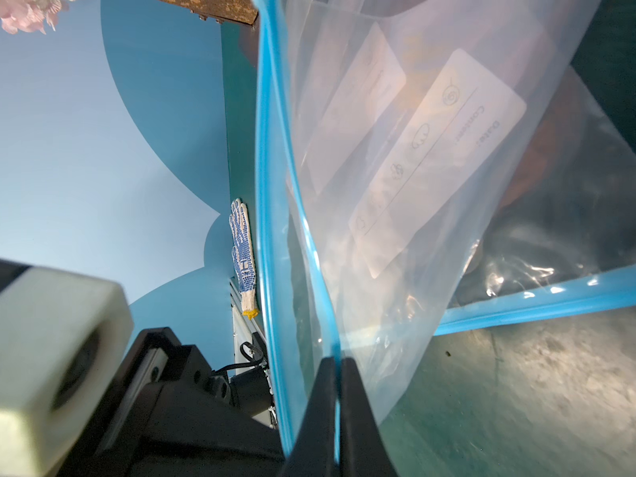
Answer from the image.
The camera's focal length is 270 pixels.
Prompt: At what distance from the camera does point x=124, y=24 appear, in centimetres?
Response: 51 cm from the camera.

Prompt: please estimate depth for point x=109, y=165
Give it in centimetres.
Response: Close to 56 cm.

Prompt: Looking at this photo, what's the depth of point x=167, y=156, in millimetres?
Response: Approximately 603 mm.

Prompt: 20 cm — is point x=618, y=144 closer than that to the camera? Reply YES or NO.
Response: YES

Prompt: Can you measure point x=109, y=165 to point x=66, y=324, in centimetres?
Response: Roughly 65 cm.

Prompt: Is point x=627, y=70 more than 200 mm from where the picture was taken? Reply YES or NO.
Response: NO

